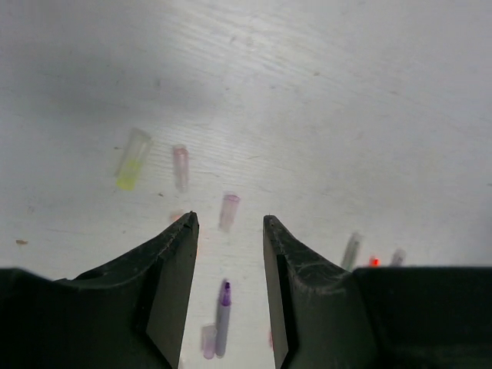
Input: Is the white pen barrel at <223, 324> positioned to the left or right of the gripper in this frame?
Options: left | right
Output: left
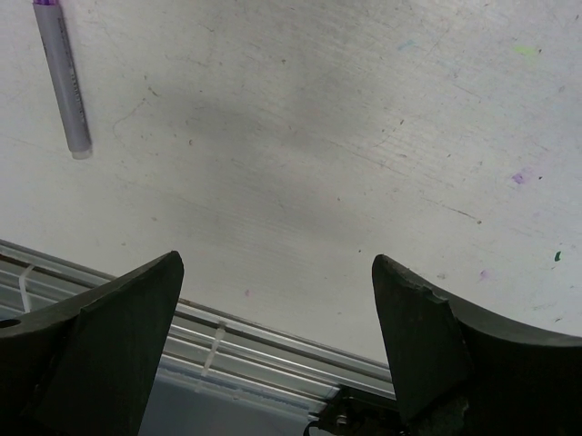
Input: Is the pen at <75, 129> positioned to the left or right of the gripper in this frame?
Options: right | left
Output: left
